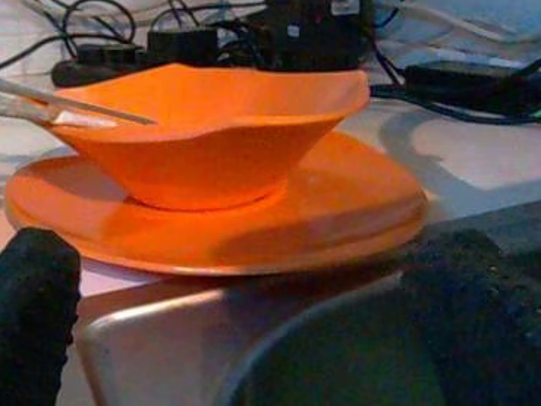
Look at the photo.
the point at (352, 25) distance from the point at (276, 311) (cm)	54.2
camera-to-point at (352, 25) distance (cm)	71.3
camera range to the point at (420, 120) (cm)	52.1
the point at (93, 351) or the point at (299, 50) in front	point at (93, 351)
